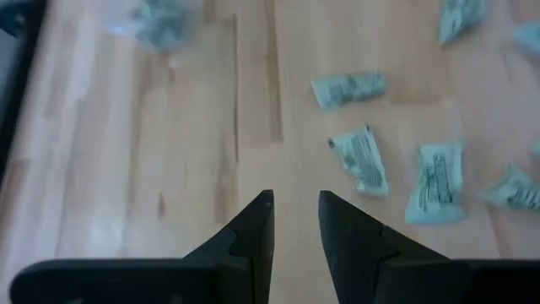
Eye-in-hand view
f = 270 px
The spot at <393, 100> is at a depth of 20.7 cm.
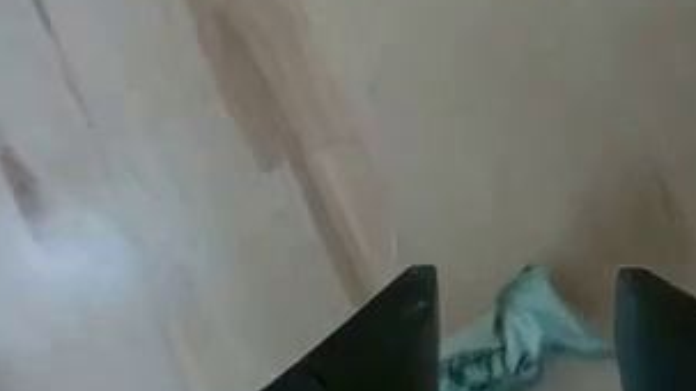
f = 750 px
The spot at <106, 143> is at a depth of 16.2 cm.
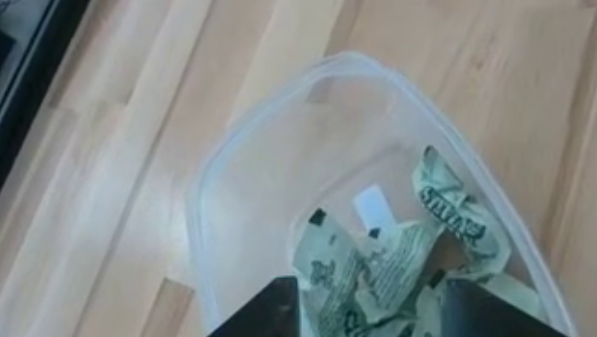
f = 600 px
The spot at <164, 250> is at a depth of 28.7 cm.
